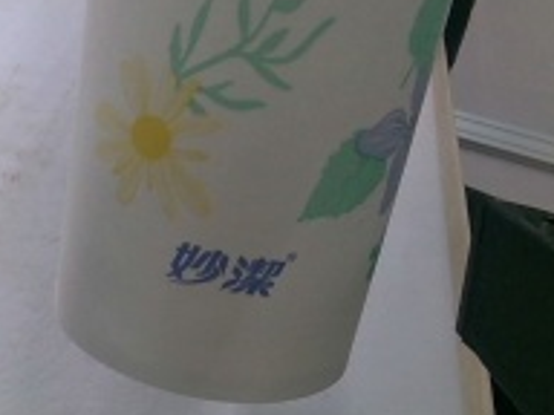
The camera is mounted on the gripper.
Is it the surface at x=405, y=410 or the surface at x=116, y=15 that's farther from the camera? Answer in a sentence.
It would be the surface at x=405, y=410.
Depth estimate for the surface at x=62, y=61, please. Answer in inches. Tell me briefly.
About 9.5 inches from the camera.
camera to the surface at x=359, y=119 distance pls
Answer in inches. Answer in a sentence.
I'd say 3.8 inches.
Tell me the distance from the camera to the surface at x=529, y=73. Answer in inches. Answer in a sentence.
The depth is 60.8 inches.
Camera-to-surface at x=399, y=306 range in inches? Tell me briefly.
Looks like 7.8 inches.
